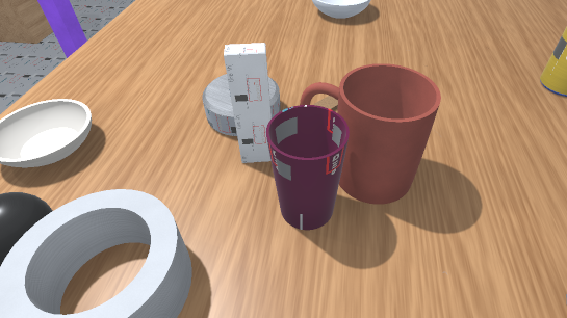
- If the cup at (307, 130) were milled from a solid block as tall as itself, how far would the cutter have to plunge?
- Roughly 89 mm
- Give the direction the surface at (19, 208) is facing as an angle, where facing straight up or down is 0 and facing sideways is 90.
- Roughly 36°
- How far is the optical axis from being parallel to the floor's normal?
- Roughly 44°
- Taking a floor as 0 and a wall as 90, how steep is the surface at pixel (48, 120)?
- Roughly 46°
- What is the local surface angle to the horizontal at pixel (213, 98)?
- Roughly 1°
